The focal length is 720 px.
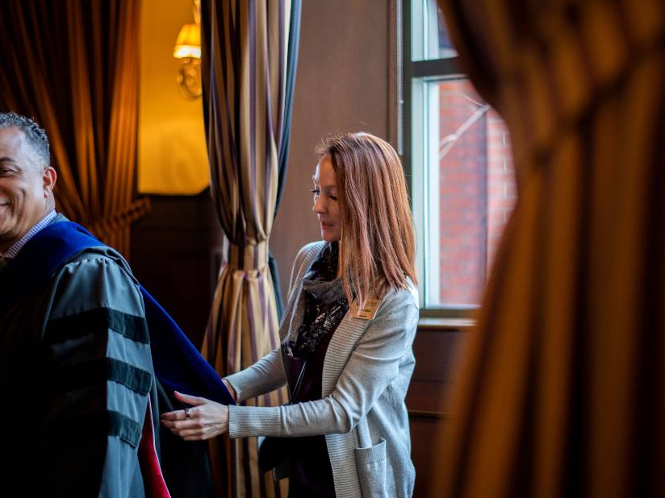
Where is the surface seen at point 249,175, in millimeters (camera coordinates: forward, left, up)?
(2910, 333, 297)

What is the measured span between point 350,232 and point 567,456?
117cm

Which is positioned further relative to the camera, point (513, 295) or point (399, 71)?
point (399, 71)

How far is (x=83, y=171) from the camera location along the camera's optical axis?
4.10 meters

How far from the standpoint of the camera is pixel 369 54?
11.1 ft

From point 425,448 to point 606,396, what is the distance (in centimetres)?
249

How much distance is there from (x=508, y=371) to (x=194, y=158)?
11.5 ft

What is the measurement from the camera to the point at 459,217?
3.48m

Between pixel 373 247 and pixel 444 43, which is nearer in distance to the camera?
pixel 373 247

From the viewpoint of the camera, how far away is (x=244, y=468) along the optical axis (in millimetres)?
2866

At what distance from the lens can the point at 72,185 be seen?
411 centimetres

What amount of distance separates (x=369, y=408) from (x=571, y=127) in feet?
4.06

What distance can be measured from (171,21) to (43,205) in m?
2.58

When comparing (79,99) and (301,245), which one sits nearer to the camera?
(301,245)

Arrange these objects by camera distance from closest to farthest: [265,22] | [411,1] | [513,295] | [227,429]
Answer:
[513,295] < [227,429] < [265,22] < [411,1]

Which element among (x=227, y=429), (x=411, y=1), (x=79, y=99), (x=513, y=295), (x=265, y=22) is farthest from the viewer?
(x=79, y=99)

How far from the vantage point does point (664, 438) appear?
0.65 meters

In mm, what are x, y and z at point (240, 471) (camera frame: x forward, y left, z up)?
(2861, 363, -882)

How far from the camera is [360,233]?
1.81 metres

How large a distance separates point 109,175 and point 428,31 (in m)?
1.92

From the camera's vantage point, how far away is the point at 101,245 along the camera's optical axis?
1.70 m

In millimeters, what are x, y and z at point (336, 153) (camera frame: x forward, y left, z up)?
(1864, -10, 247)

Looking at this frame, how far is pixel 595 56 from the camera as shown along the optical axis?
0.66 metres
